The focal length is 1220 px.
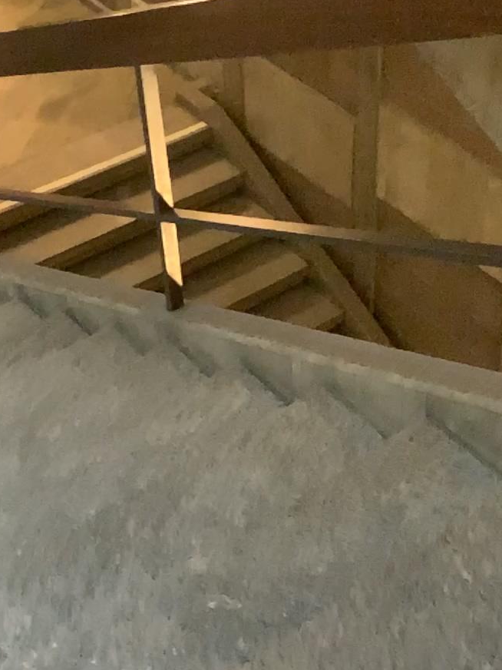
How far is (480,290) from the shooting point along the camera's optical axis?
2380 mm

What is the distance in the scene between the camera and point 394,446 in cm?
237

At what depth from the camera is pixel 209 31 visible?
2394 millimetres

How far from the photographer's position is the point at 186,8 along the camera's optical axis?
8.10ft

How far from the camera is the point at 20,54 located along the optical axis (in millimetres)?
3034

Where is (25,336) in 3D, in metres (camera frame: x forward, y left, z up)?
(3.80, 0.68, -0.01)

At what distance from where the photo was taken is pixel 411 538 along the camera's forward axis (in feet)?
6.68

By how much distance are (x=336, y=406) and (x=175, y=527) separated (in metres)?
0.48

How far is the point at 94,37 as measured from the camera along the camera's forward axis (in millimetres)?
2782

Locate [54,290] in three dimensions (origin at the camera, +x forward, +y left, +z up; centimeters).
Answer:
(400, 63, 14)

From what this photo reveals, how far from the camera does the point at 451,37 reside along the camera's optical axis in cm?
195

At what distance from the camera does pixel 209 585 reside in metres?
2.09

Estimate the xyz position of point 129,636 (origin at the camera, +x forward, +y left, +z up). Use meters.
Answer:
(2.03, 0.20, -0.50)
